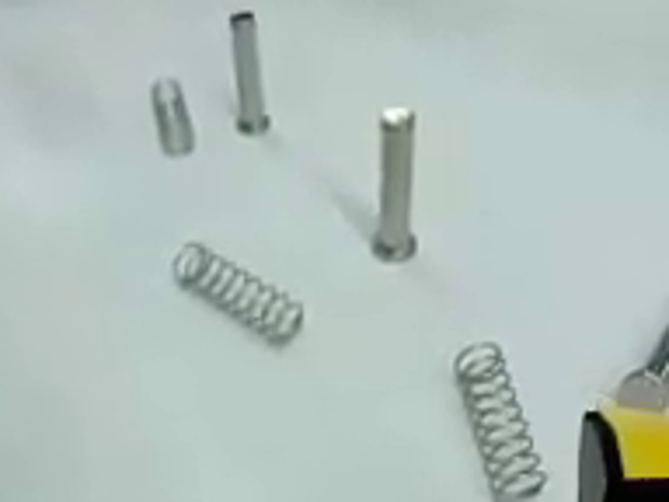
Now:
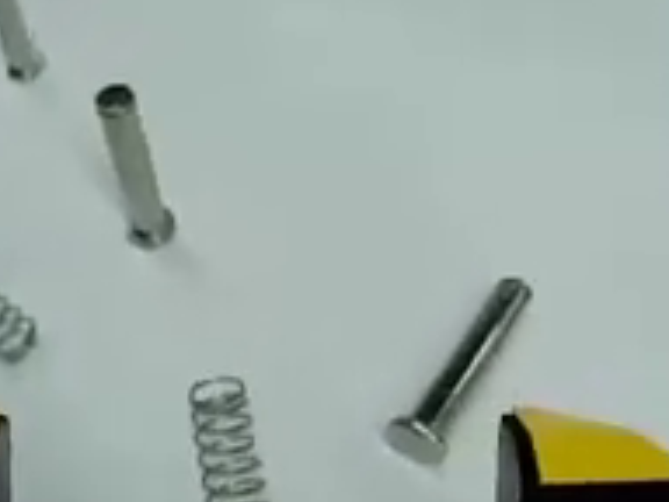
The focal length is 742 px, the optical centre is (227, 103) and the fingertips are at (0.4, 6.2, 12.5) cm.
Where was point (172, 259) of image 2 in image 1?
[415, 271]
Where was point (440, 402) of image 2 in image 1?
[663, 363]
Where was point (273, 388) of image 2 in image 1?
[519, 362]
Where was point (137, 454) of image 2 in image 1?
[405, 414]
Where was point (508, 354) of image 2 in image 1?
out of view
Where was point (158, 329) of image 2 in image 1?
[409, 321]
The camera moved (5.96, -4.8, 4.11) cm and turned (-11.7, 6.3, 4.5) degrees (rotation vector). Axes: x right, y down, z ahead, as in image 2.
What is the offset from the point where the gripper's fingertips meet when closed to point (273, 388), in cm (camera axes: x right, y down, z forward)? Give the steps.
Same point in image 1: (519, 362)
Lens distortion: significant, but it mostly cancels in the depth
With the camera's turn undone = (519, 362) rotated by (11.7, -6.3, -4.5) degrees = (430, 177)
Parallax in y = 177 - 388 = -211 px
Pixels from centre = 177 - 103 = 74 px
Depth = (focal length * move down - pixels from centre * move ahead) / parallax = (742 * (-4.8) - 74 * 4.11) / (-211) = (-3561.6 - 304.14) / (-211) = -3865.74 / (-211) = 18.3 cm
Right of the camera: about 1.2 cm
Down from the camera: about 7.4 cm
From the fingertips = (right, down, depth) - fingertips = (1.2, 7.4, 18.3) - (0.4, 6.2, 12.5) = (0.8, 1.2, 5.8) cm
Between the fingers? no
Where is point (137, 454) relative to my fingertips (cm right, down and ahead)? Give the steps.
Same point in image 1: (405, 414)
Lens distortion: significant, but it mostly cancels in the depth
With the camera's turn undone = (405, 414) rotated by (11.7, -6.3, -4.5) degrees = (329, 233)
Parallax in y = 233 - 454 = -221 px
Pixels from centre = 233 - 103 = 130 px
Depth = (focal length * move down - pixels from centre * move ahead) / parallax = (742 * (-4.8) - 130 * 4.11) / (-221) = (-3561.6 - 534.3) / (-221) = -4095.9 / (-221) = 18.5 cm
Right of the camera: about -2.4 cm
Down from the camera: about 9.6 cm
From the fingertips = (right, down, depth) - fingertips = (-2.4, 9.6, 18.5) - (0.4, 6.2, 12.5) = (-2.8, 3.4, 6.0) cm
Between the fingers? no
